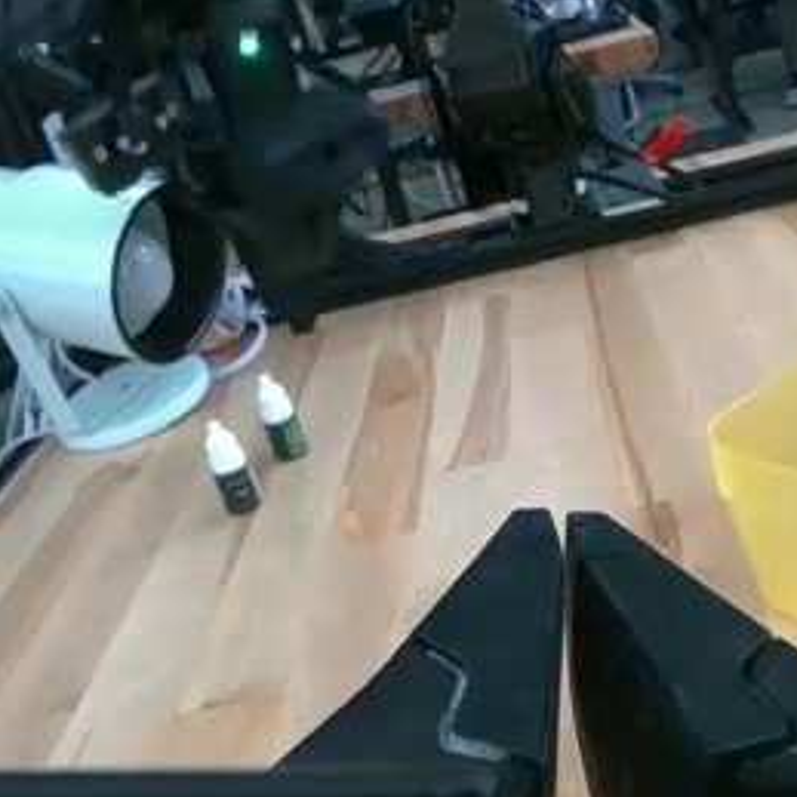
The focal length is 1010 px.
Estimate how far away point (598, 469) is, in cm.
45.5
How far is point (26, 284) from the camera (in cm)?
55.9
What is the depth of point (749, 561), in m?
0.368
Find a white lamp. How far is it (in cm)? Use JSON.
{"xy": [72, 263], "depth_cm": 54.5}
